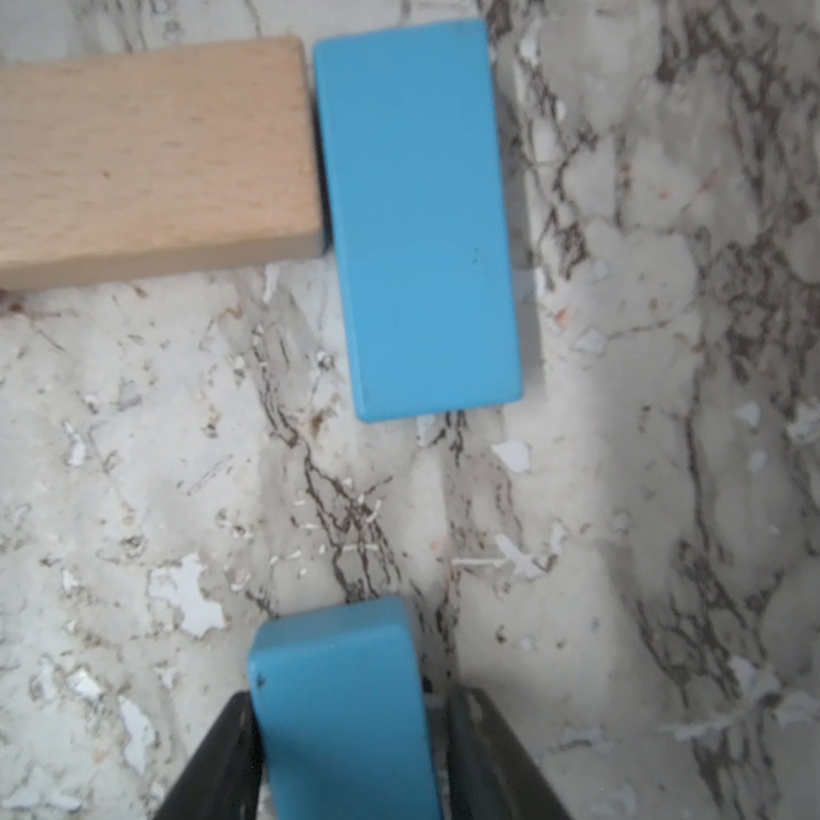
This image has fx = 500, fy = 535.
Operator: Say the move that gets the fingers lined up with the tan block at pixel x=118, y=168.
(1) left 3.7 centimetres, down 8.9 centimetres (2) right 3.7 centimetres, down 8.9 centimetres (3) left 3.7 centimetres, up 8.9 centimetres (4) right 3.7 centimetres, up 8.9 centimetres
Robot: 3
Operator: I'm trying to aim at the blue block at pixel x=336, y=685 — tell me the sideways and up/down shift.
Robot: Left 0.2 centimetres, up 1.6 centimetres.
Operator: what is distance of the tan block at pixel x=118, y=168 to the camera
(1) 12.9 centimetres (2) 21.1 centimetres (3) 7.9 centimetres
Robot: 3
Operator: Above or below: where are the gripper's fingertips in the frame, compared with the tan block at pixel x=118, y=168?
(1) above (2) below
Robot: 2
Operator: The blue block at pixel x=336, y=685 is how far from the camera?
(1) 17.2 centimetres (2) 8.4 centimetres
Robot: 2
